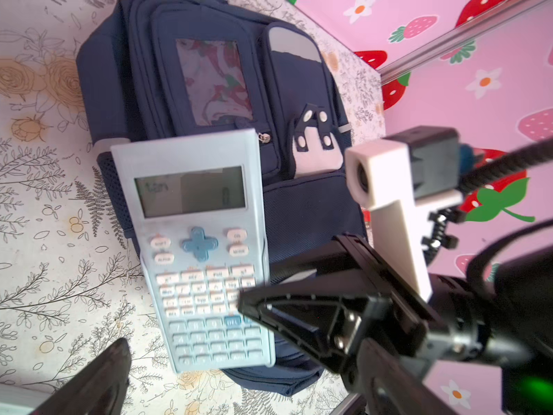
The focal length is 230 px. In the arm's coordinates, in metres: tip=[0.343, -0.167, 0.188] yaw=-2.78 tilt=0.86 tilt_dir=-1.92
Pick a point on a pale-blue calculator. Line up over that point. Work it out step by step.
Pale-blue calculator: pixel (200, 251)
Spot straight below the gripper: (173, 313)
Offset right in the picture ~ 0.004 m
Offset up in the picture ~ 0.038 m
Picture right, in the arm's axes = (cos(yaw), sin(yaw)) = (cos(-2.78), sin(-2.78)) = (-0.935, -0.354)
Picture up, in the arm's axes = (-sin(yaw), cos(yaw)) = (0.354, -0.935)
Move = offset right * picture right + offset up * picture up = 0.004 * (-0.935, -0.354) + 0.038 * (0.354, -0.935) = (0.010, -0.037) m
Target = tip + move = (0.343, -0.167) + (0.010, -0.037) = (0.353, -0.204) m
Distance to move = sqrt(0.010**2 + (-0.037)**2) = 0.038 m
Lined up before the move (within 0.02 m)? 0.038 >= 0.02, so no
